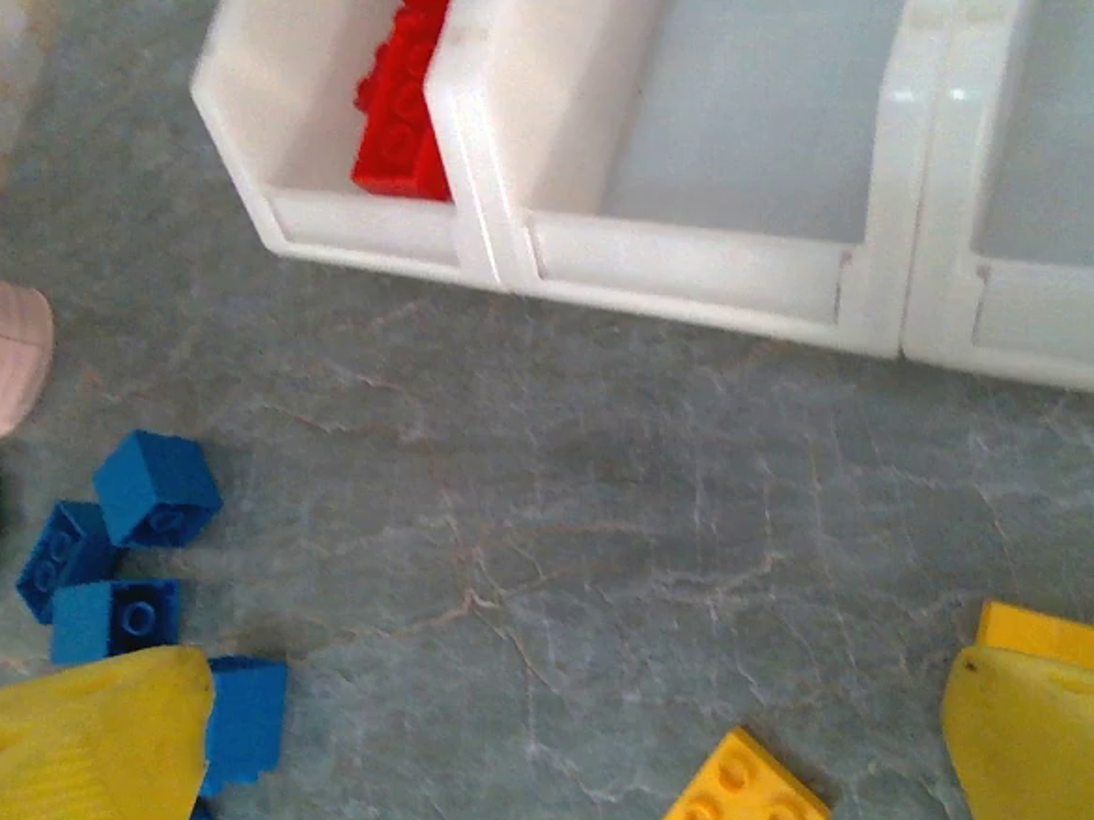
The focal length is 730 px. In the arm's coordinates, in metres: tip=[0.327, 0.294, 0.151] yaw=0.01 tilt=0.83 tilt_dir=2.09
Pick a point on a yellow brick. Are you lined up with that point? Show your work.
Yellow brick: pixel (745, 811)
Where the gripper would land if lowered vertically: (798, 635)
Gap right in the image: about -0.014 m
Gap up in the image: about -0.045 m
Image right, in the arm's axes = (cos(yaw), sin(yaw)) = (cos(0.01), sin(0.01)) = (1.000, 0.010)
Image up, in the arm's axes = (-sin(yaw), cos(yaw)) = (-0.010, 1.000)
Move = gap right * image right + gap up * image up = -0.014 * (1.000, 0.010) + (-0.045) * (-0.010, 1.000) = (-0.014, -0.045) m
Goal = tip + move = (0.327, 0.294) + (-0.014, -0.045) = (0.313, 0.249) m
Length of the move = sqrt((-0.014)^2 + (-0.045)^2) = 0.047 m
Lined up (within 0.02 m)? 0.047 >= 0.02, so no
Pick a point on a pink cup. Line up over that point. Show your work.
Pink cup: pixel (12, 316)
Where the gripper would land if lowered vertically: (798, 635)
Gap right in the image: about -0.401 m
Gap up in the image: about 0.157 m
Image right, in the arm's axes = (cos(yaw), sin(yaw)) = (cos(0.01), sin(0.01)) = (1.000, 0.010)
Image up, in the arm's axes = (-sin(yaw), cos(yaw)) = (-0.010, 1.000)
Move = gap right * image right + gap up * image up = -0.401 * (1.000, 0.010) + 0.157 * (-0.010, 1.000) = (-0.403, 0.153) m
Goal = tip + move = (0.327, 0.294) + (-0.403, 0.153) = (-0.076, 0.447) m
Length of the move = sqrt((-0.403)^2 + 0.153^2) = 0.431 m
Lined up to begin with (within 0.02 m)? 0.431 >= 0.02, so no
